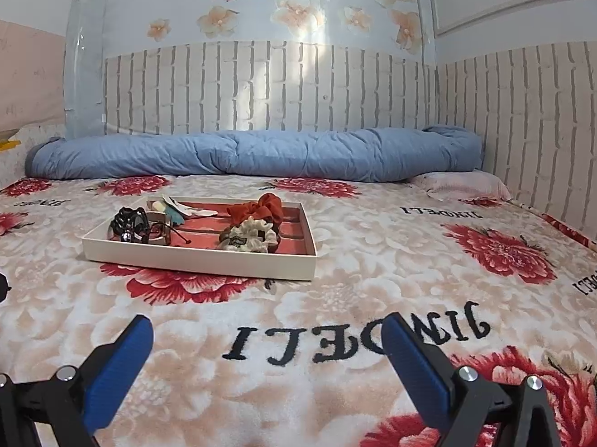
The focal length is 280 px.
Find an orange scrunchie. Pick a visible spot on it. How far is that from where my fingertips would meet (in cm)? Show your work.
Where the fingertips would meet: at (268, 310), depth ≈ 12.9 cm
Orange scrunchie: at (268, 207), depth ≈ 48.2 cm
Forward = object depth − fingertip depth = 48.2 − 12.9 = 35.3 cm
Right of the fingertips ≈ 0.3 cm
Down from the fingertips ≈ -8.2 cm
Distance = √(forward² + right² + down²) = √(35.3² + 0.3² + (-8.2)²) = 36.2 cm
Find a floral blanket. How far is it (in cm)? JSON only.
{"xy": [268, 407], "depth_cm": 16.6}
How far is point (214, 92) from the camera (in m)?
1.24
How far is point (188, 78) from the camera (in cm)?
120.7
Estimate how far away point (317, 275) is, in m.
0.35
